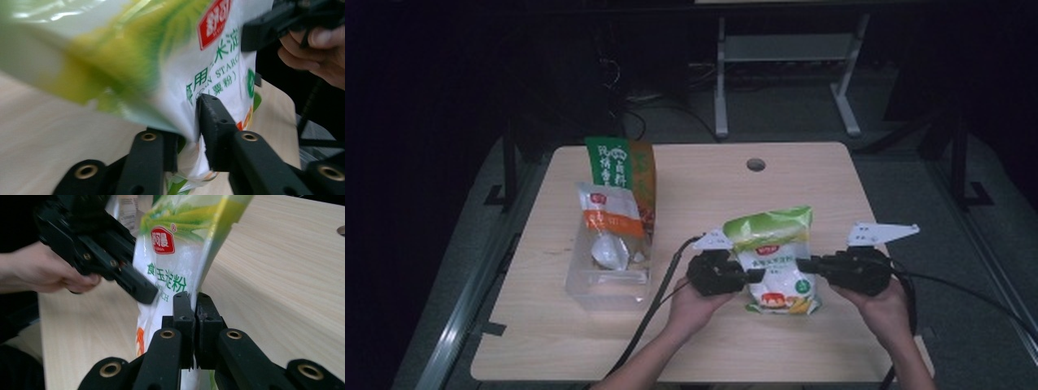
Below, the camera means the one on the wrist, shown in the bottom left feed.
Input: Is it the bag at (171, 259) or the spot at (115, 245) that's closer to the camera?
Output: the bag at (171, 259)
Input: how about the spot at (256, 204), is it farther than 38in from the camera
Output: no
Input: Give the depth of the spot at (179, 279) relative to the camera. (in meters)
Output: 0.120m
